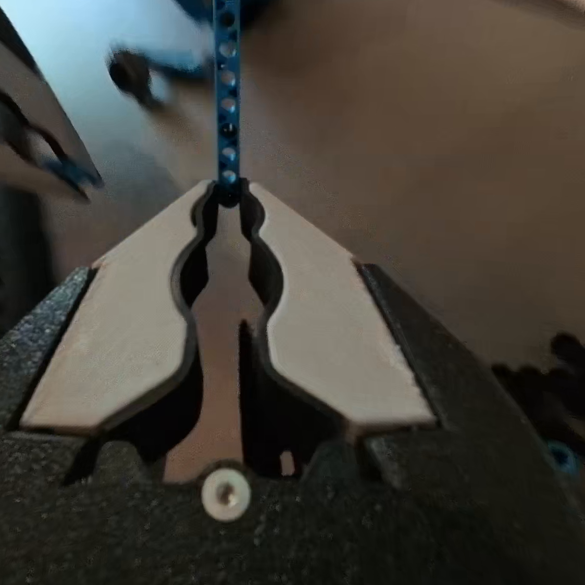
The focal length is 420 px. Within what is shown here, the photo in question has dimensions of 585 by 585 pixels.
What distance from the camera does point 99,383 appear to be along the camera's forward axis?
6.9cm

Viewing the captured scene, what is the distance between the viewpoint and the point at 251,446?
0.187m

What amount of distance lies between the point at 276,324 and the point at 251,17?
0.260m

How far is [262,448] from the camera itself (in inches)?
7.29

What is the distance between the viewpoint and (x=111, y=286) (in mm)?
85

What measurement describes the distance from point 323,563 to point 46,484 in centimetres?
3.6

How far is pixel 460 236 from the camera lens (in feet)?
0.590

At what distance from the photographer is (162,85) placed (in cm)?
27.2

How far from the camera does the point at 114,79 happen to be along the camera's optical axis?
263 millimetres

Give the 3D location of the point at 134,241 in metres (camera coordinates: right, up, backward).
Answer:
(-0.039, 0.013, -0.097)

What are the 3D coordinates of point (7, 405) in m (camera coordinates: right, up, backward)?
(-0.045, -0.017, -0.064)

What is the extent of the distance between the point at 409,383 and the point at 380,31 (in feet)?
0.701

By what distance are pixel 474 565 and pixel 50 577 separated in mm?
45

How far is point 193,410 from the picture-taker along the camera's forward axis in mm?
79

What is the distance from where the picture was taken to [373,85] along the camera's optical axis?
211 millimetres

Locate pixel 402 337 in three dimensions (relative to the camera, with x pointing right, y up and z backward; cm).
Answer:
(1.9, -0.7, -8.4)
